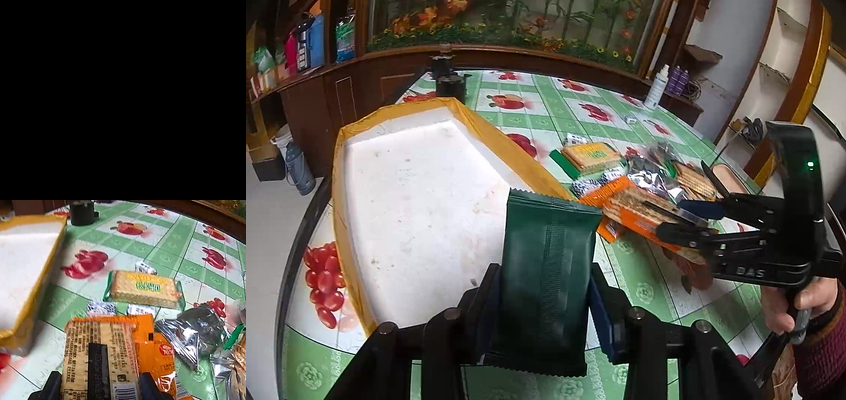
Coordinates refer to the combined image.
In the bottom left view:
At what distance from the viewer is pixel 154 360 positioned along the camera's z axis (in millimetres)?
162

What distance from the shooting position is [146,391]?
94 mm

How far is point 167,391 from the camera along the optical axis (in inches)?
5.62

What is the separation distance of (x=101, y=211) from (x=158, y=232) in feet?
0.623

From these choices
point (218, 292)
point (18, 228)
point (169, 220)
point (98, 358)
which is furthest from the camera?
point (169, 220)

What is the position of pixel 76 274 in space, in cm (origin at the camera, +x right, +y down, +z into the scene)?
(-7.0, -4.0, 27.3)

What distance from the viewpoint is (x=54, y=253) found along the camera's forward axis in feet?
0.798

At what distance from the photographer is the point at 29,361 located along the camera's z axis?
0.166 m

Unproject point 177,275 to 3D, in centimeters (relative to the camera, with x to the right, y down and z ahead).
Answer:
(9.2, -4.4, 30.1)

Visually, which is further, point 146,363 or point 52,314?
point 52,314

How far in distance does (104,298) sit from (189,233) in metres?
0.353

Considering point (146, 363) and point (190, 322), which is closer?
point (146, 363)

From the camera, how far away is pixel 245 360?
0.155m

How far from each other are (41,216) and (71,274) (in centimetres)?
17.9

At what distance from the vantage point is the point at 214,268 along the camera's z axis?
345 millimetres

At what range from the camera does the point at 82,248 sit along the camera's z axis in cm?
33.0

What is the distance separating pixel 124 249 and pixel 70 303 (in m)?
0.163
